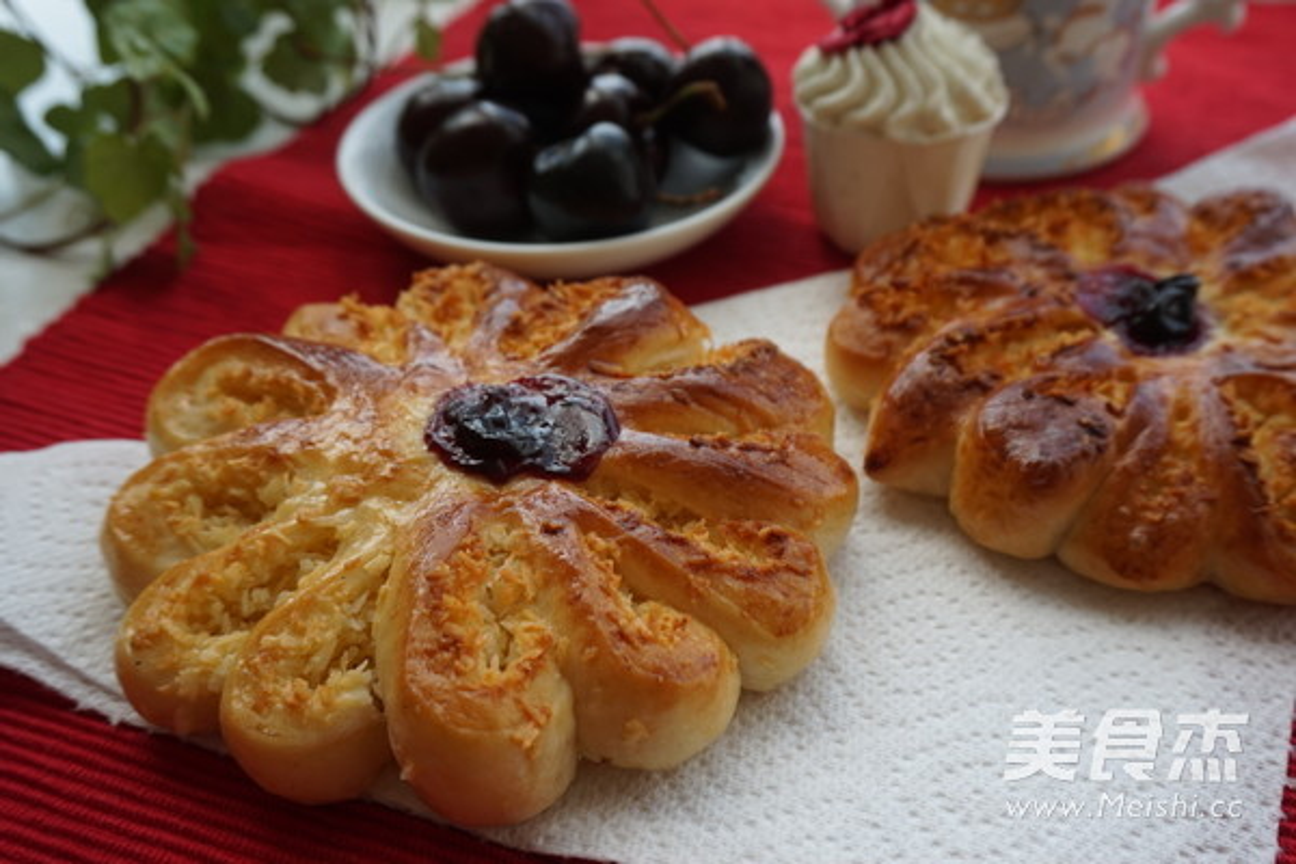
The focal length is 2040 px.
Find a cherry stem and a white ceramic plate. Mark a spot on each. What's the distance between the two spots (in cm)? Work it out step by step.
Cherry stem: pixel (681, 98), depth: about 48.3 cm
White ceramic plate: pixel (541, 255), depth: about 45.8 cm
Difference across the image: about 5.1 cm
Depth difference = 48.3 - 45.8 = 2.5 cm
Total distance = sqrt(difference across the image^2 + depth difference^2) = sqrt(5.1^2 + 2.5^2) = 5.7 cm
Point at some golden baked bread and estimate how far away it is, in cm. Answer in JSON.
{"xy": [474, 545], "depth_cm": 36.2}
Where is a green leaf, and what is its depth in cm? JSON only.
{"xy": [126, 173], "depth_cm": 48.3}
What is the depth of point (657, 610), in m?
0.361
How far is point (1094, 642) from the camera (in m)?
0.381
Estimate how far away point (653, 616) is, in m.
0.360
